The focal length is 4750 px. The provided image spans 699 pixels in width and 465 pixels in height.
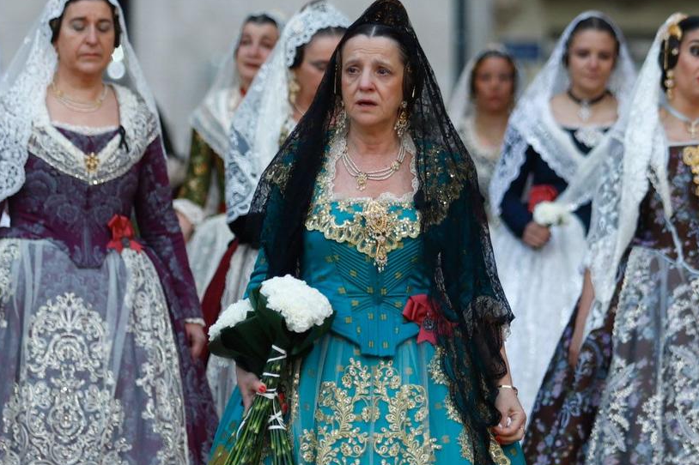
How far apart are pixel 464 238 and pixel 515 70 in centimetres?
1018

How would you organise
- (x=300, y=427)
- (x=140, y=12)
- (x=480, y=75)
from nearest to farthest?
(x=300, y=427)
(x=480, y=75)
(x=140, y=12)

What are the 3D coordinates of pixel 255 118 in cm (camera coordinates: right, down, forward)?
(-35, -42, 1753)

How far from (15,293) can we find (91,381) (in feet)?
1.24

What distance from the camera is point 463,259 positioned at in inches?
469

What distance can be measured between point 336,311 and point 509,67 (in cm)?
1007

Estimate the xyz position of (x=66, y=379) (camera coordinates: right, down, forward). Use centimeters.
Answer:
(-89, 47, 1501)

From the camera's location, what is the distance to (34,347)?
15011 millimetres

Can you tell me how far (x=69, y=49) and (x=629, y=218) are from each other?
6.38 ft

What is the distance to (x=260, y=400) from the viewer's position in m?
11.5

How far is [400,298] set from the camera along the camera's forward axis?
11772mm

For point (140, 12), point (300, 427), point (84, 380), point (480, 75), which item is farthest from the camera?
point (140, 12)

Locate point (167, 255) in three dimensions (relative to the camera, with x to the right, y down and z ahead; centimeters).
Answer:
(-60, 7, 1553)

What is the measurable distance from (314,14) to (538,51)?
4282cm

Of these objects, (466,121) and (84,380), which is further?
(466,121)

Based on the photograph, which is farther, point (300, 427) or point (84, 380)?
point (84, 380)

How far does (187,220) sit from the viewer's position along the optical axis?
61.5ft

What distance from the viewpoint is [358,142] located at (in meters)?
12.1

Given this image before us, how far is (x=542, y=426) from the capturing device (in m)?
16.0

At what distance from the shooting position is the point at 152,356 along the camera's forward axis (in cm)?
1520

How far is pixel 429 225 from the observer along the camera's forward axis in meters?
11.8

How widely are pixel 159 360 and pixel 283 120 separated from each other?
2.41m

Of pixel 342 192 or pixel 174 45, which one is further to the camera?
pixel 174 45
